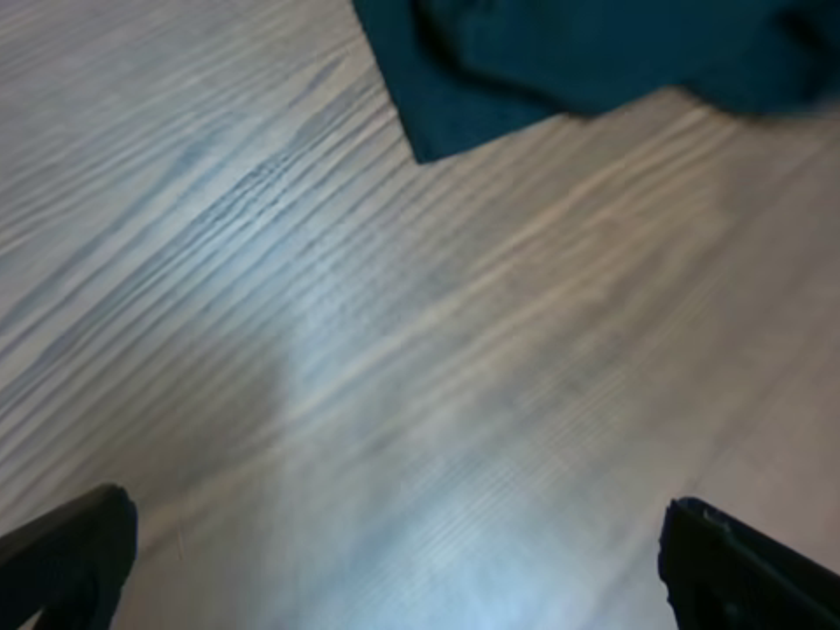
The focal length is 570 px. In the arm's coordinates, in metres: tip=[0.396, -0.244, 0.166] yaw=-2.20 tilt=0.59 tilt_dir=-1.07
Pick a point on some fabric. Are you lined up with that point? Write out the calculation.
Fabric: pixel (492, 63)
Going straight down, the gripper lands at: (297, 414)
Error right in the image ~ 0.092 m
Error up in the image ~ 0.172 m
Image right, in the arm's axes = (cos(yaw), sin(yaw)) = (cos(-2.20), sin(-2.20)) = (-0.589, -0.808)
Image up, in the arm's axes = (-sin(yaw), cos(yaw)) = (0.808, -0.589)
Move = error right * image right + error up * image up = 0.092 * (-0.589, -0.808) + 0.172 * (0.808, -0.589) = (0.085, -0.176) m
New position = tip + move = (0.396, -0.244) + (0.085, -0.176) = (0.481, -0.420) m
Distance to move = sqrt(0.085**2 + (-0.176)**2) = 0.195 m
Lined up (within 0.02 m)? 0.195 >= 0.02, so no
